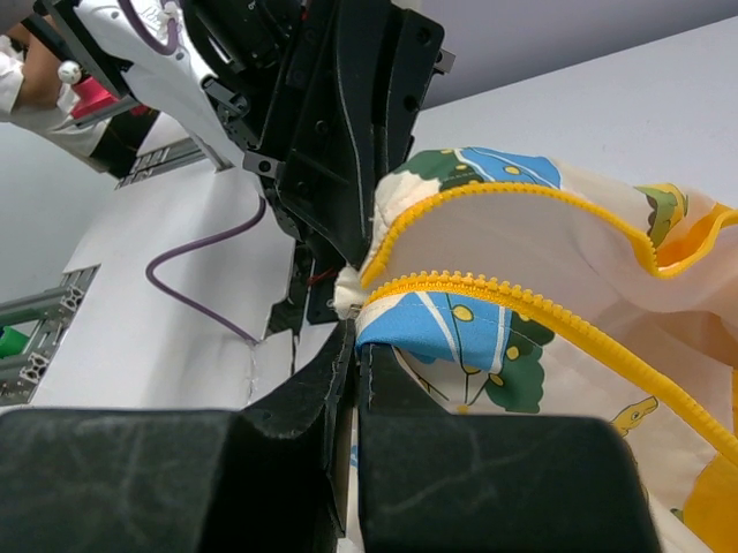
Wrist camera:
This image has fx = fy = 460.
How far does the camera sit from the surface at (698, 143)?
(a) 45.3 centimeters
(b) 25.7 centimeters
a
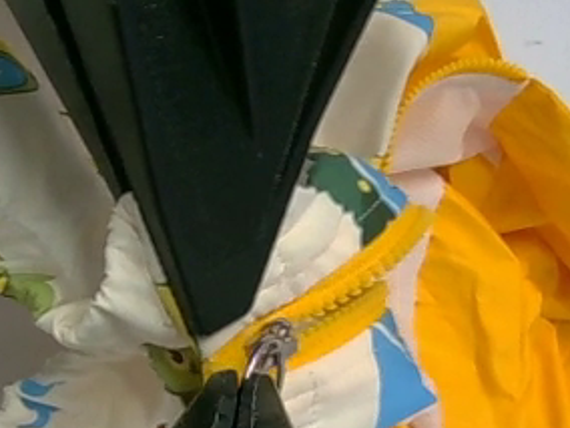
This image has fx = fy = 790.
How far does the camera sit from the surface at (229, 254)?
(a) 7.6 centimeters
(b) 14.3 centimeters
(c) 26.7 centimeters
b
